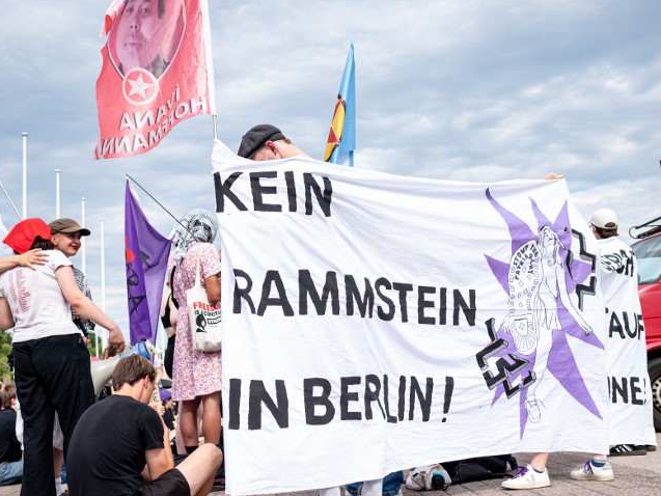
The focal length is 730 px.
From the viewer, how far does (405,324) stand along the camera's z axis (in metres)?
4.64

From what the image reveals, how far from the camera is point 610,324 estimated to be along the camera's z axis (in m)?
5.54

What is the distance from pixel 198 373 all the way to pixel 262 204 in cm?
165

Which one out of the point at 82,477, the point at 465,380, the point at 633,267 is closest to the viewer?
the point at 82,477

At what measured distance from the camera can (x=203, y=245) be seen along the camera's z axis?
5.55 metres

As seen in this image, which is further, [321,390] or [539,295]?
[539,295]

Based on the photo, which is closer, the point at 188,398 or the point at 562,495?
the point at 562,495

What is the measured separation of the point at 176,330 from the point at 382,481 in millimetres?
1929

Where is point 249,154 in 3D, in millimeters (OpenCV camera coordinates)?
(-513, -597, 4710)

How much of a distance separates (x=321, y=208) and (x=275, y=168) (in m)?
0.36

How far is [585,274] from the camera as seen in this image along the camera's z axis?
5.49 metres

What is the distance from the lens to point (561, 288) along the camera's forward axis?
17.4ft

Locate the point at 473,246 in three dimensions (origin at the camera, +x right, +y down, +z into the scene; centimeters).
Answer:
(100, -1, 508)

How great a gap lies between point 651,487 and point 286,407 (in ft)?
8.13

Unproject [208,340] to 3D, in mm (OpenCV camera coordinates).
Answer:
(-870, 664, 5241)

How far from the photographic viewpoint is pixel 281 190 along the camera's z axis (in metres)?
4.36

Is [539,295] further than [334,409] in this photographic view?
Yes

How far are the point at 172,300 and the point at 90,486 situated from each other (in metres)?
2.56

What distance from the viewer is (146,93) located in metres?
7.18

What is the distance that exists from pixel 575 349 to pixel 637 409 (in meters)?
0.84

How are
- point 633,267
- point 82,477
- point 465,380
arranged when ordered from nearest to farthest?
point 82,477 < point 465,380 < point 633,267

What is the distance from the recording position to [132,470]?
4139 millimetres

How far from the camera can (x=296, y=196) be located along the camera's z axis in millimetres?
4391
